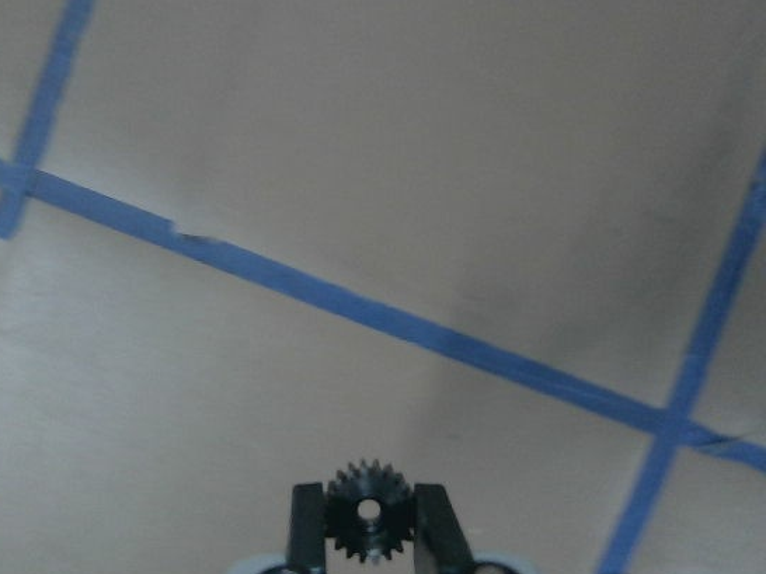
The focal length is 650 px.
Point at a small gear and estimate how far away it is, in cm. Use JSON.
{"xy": [368, 497], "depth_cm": 14.5}
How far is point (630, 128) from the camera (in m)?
0.224
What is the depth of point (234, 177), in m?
0.225
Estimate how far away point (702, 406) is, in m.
0.232
